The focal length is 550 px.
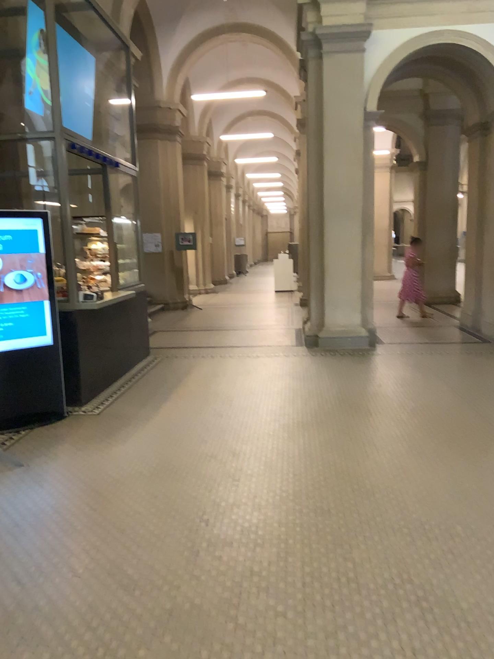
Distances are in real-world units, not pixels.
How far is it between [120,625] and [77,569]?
0.49 m

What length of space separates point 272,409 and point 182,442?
3.40ft

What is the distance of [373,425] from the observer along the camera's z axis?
442cm

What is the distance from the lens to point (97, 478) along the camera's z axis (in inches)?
140

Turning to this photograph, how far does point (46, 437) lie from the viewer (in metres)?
4.39

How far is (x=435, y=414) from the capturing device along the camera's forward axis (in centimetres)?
459

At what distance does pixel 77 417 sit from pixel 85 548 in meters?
2.29

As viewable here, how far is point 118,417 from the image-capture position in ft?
15.9

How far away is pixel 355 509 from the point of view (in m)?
3.05

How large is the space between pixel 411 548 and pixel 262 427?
6.39 ft

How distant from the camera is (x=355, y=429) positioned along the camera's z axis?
4320 mm

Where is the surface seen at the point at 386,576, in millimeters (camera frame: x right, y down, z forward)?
(613, 1106, 2439)

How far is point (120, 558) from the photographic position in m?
2.64

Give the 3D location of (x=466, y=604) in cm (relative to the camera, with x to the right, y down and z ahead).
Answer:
(89, 113, 224)

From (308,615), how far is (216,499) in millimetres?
1124

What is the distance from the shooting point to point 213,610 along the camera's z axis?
2254 mm

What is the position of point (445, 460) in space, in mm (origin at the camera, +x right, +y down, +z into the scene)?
(1322, 893, 3682)
